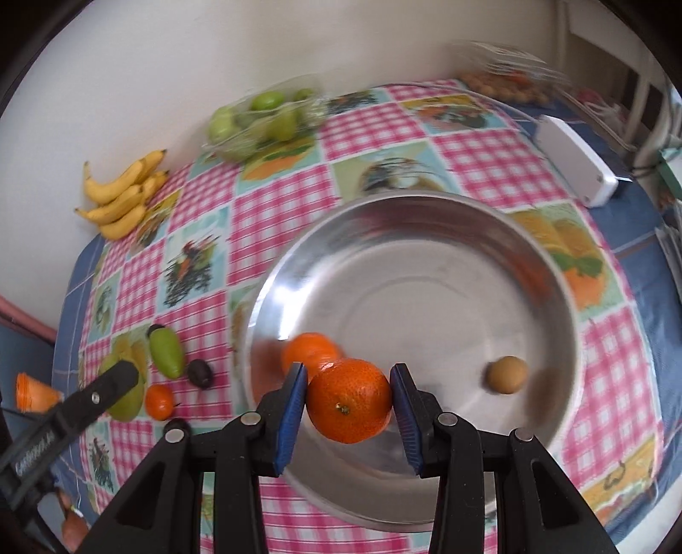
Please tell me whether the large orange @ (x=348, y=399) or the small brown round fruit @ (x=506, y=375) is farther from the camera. small brown round fruit
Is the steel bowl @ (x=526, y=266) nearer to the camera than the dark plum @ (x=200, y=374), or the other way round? steel bowl
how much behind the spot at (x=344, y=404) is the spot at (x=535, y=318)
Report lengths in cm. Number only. 4.9
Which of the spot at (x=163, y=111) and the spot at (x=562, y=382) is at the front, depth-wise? spot at (x=562, y=382)
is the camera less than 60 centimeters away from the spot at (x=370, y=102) Yes
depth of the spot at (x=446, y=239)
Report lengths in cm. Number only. 19.3
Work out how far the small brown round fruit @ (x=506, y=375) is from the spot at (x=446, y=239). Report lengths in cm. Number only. 11.3
